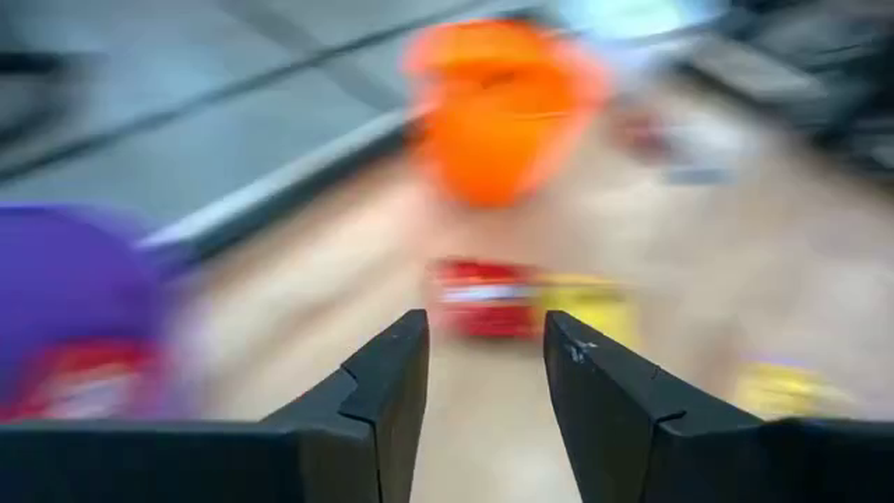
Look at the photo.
Coming at the yellow packet at <591, 298> from the side opposite the gripper: is that from the left or right in the image?
Right.

Which side of the yellow packet at <591, 298> do I put my fingers on to slide it farther from the gripper, left or right, in the camera view?
Left.

